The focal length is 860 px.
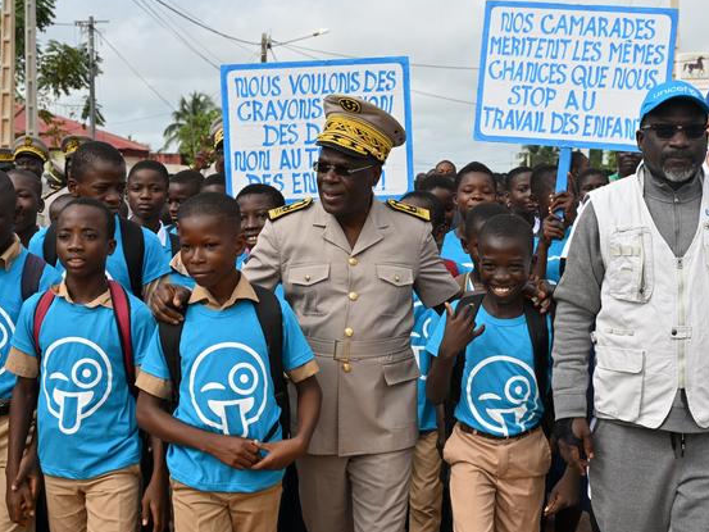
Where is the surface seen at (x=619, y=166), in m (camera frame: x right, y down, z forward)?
(2.45, -0.92, 7.83)

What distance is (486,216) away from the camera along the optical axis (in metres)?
4.78

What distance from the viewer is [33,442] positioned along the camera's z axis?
3659 mm

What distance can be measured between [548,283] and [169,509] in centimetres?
196

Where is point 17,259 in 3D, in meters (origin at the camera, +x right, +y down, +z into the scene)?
(-1.57, -0.03, 4.04)

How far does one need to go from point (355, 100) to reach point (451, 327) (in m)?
1.12

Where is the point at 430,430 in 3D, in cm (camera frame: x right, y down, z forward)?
(39, 84, 440)

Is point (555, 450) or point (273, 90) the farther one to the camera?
point (273, 90)

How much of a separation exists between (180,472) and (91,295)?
87cm

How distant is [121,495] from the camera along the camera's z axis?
3537mm

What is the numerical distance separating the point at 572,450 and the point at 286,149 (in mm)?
3148

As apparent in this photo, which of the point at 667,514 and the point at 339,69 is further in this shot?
the point at 339,69

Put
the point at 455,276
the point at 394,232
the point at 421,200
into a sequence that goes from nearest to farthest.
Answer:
1. the point at 394,232
2. the point at 455,276
3. the point at 421,200

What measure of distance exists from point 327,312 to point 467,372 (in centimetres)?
71

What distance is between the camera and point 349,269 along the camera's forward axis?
3.76 meters

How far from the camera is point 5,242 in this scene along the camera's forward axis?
4031 millimetres

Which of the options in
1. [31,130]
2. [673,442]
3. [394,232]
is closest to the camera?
[673,442]

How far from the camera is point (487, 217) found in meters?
4.77

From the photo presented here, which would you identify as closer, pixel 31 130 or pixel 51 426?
pixel 51 426

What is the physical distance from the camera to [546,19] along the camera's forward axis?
18.1ft

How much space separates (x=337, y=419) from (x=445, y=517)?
5.07 ft

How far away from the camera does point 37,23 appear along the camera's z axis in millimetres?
20034

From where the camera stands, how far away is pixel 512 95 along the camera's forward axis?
5536 mm
